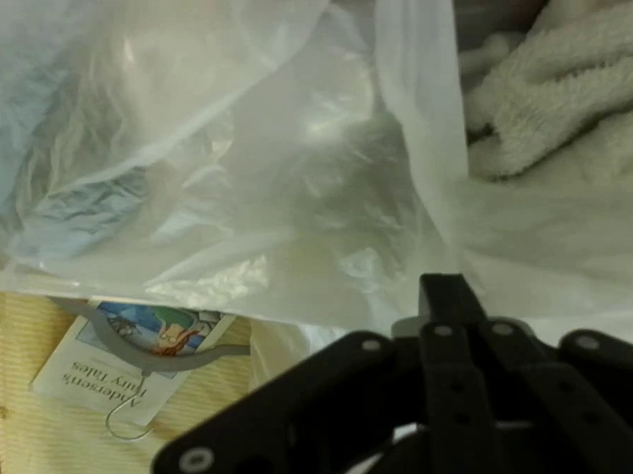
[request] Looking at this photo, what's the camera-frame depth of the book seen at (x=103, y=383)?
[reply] Around 54.5 cm
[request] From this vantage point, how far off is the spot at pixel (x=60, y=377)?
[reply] Around 54.0 cm
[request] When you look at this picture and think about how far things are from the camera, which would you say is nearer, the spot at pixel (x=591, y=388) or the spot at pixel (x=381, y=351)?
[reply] The spot at pixel (x=591, y=388)
